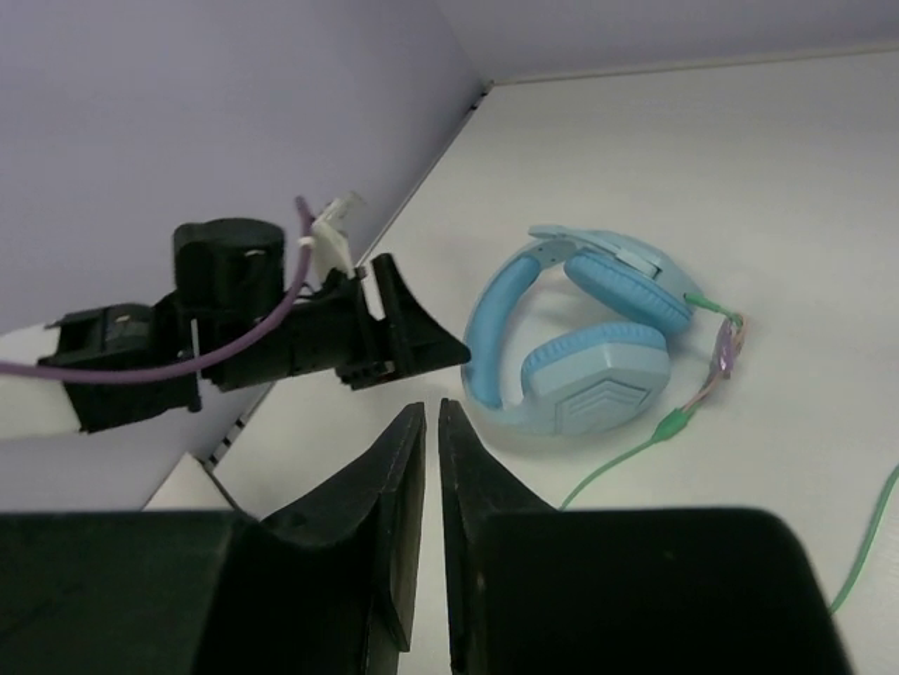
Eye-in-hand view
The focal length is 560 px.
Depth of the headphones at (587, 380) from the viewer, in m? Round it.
Maybe 0.38 m.
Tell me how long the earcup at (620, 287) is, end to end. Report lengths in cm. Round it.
It's about 10 cm long.
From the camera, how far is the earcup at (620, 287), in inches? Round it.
That's 16 in.
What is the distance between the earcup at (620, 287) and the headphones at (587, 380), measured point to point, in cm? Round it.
Around 8 cm, point to point.
